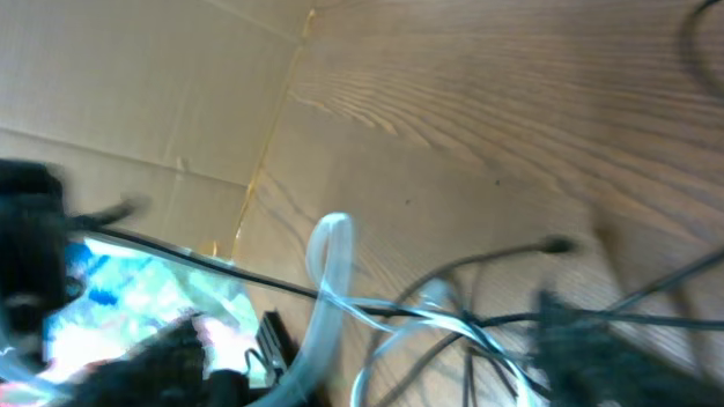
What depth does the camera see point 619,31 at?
Its depth is about 298 millimetres.
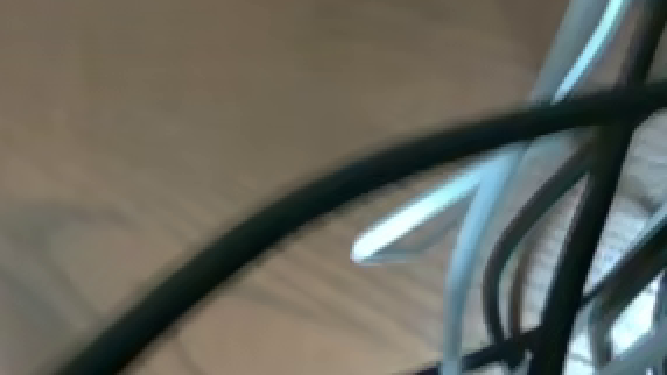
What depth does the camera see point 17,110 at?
Its depth is about 355 millimetres.
